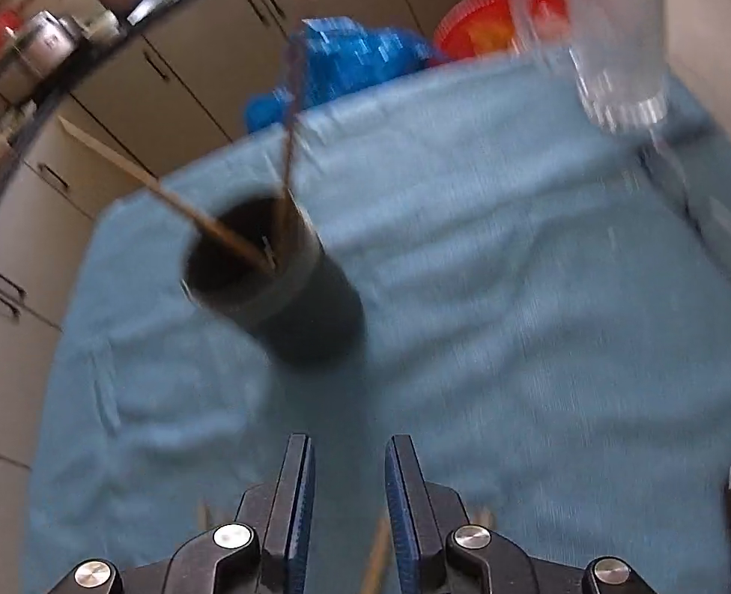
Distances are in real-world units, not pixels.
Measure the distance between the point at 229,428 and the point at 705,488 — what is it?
0.307m

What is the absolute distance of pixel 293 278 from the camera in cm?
24.3

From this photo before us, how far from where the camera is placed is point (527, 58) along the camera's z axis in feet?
1.313

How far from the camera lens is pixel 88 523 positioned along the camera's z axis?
308 millimetres

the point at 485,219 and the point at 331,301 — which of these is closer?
the point at 331,301

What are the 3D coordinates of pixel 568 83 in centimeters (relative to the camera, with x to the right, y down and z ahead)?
(18.7, -19.8, 36.2)

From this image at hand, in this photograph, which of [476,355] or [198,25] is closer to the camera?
[476,355]

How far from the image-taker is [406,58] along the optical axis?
603 millimetres

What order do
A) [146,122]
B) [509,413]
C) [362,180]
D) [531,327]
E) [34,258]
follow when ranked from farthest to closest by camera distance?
[146,122] → [34,258] → [362,180] → [531,327] → [509,413]

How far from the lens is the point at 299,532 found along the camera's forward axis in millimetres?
78

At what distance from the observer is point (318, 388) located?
29.8cm

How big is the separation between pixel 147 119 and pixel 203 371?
4.527 feet

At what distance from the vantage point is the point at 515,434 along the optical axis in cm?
23.7

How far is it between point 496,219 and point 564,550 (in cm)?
21.9

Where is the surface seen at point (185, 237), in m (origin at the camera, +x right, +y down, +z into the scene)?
(-0.185, -0.063, 0.447)

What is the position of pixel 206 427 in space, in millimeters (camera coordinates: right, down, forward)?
(-117, 95, 315)

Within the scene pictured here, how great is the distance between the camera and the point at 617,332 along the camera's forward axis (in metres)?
0.242

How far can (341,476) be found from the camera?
26.2 cm

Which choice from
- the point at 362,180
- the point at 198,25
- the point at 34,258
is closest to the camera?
the point at 362,180

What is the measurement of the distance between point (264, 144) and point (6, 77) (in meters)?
1.360

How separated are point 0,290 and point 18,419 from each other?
32.7cm

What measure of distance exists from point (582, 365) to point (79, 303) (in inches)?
20.59
